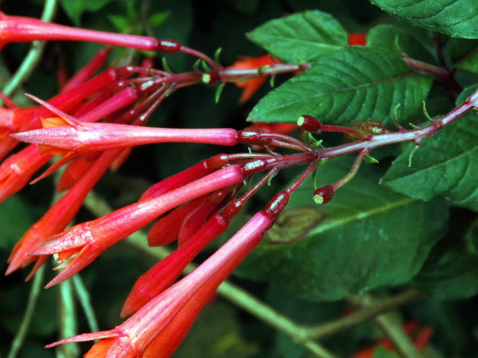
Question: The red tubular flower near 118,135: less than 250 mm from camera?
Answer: yes

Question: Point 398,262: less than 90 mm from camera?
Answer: no

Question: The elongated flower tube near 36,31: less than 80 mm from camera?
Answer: no

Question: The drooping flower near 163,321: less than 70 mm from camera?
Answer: no

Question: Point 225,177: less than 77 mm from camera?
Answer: no

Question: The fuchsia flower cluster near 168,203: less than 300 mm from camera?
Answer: yes

